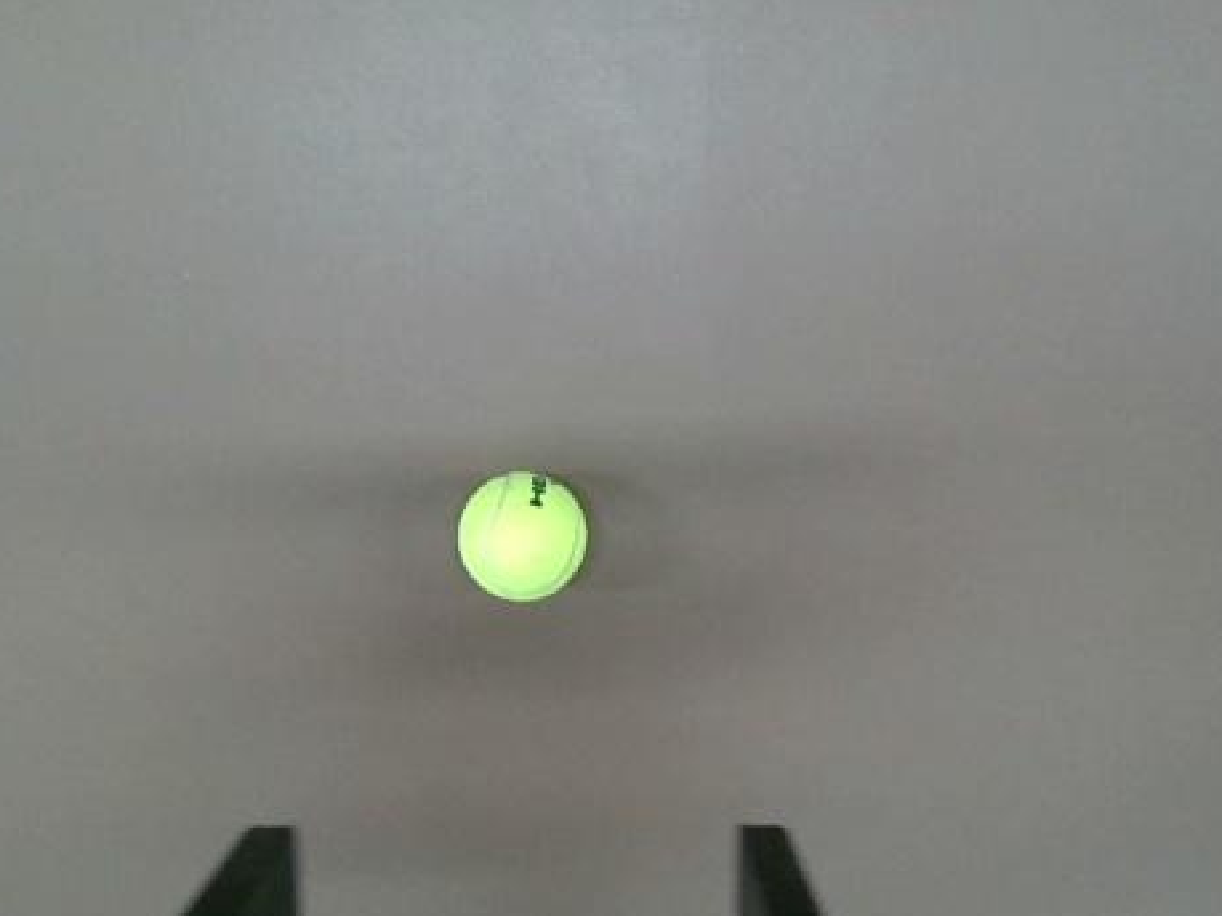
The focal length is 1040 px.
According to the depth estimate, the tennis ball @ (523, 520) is four hundred ninety-six millimetres from the camera.
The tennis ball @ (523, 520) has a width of sixty-three millimetres.
